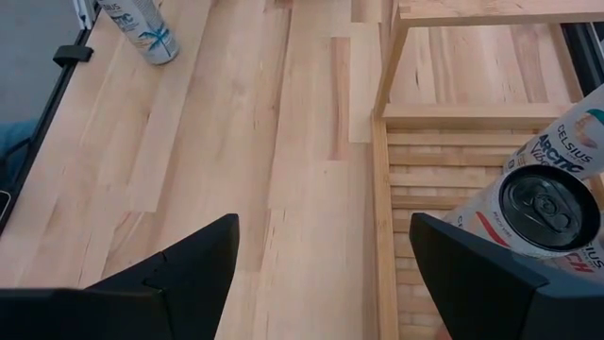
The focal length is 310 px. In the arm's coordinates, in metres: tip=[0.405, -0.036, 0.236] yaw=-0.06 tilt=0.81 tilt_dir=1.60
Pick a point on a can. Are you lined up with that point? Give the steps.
Can: at (533, 212)
Where the gripper would land, going straight down: (328, 287)
Error right in the image ≈ 0.126 m
Error up in the image ≈ 0.029 m
Image right, in the arm's axes = (cos(yaw), sin(yaw)) = (cos(-0.06), sin(-0.06)) = (0.998, -0.060)
Image up, in the arm's axes = (-sin(yaw), cos(yaw)) = (0.060, 0.998)
Move = error right · image right + error up · image up = 0.126 · (0.998, -0.060) + 0.029 · (0.060, 0.998) = (0.127, 0.021) m
New position = tip + move = (0.405, -0.036) + (0.127, 0.021) = (0.532, -0.015) m
Distance to move = √(0.127² + 0.021²) = 0.129 m
Lined up (within 0.02 m)? 0.129 ≥ 0.02, so no
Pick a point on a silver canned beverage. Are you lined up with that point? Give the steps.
Silver canned beverage: at (564, 147)
Where the gripper would land, going straight down: (328, 287)
Error right in the image ≈ 0.205 m
Error up in the image ≈ 0.102 m
Image right, in the arm's axes = (cos(yaw), sin(yaw)) = (cos(-0.06), sin(-0.06)) = (0.998, -0.060)
Image up, in the arm's axes = (-sin(yaw), cos(yaw)) = (0.060, 0.998)
Move = error right · image right + error up · image up = 0.205 · (0.998, -0.060) + 0.102 · (0.060, 0.998) = (0.211, 0.089) m
New position = tip + move = (0.405, -0.036) + (0.211, 0.089) = (0.616, 0.053) m
Distance to move = √(0.211² + 0.089²) = 0.229 m
Lined up (within 0.02 m)? 0.229 ≥ 0.02, so no
